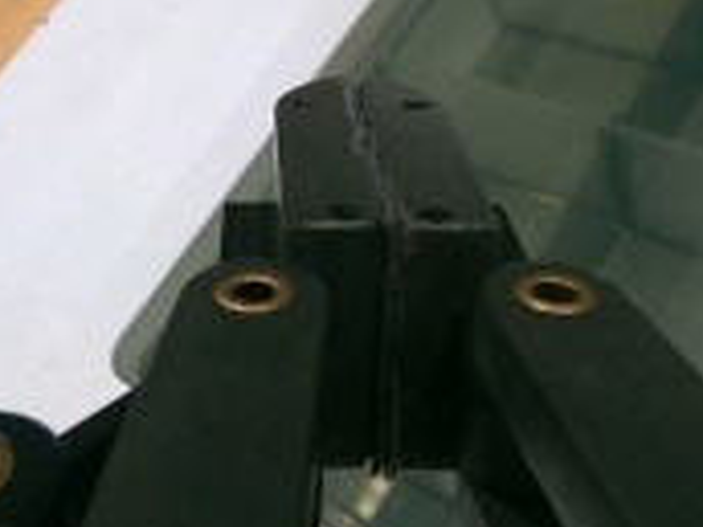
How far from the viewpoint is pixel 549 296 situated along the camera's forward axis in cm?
8.4

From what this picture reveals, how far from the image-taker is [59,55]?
0.329 m

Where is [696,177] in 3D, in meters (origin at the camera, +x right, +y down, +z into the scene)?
(0.070, -0.018, 0.184)

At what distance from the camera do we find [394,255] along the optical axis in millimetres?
88

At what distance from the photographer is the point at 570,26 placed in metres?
0.244

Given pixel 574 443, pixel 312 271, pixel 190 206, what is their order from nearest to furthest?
pixel 574 443
pixel 312 271
pixel 190 206

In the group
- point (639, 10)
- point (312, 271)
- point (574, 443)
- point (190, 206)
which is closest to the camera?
point (574, 443)

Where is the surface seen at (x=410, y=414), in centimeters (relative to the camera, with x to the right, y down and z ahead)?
(0.6, 1.5, 9.4)

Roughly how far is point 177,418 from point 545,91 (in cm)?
20.4

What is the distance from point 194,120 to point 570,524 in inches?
9.56

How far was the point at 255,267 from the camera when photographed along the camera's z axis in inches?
3.29

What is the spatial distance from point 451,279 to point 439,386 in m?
0.012

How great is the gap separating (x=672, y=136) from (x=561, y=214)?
0.193ft

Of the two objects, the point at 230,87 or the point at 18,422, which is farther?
the point at 230,87

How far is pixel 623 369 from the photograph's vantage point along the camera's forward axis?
0.234 feet

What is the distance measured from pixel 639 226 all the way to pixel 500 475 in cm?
14.4

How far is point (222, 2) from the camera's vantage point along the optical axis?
0.313 m

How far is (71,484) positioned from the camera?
6.6 centimetres

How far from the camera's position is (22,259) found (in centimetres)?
28.4

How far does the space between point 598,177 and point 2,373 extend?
0.597 feet

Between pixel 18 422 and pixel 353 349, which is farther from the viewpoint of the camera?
pixel 353 349

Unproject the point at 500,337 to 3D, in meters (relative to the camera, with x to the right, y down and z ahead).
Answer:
(0.012, 0.006, 0.077)
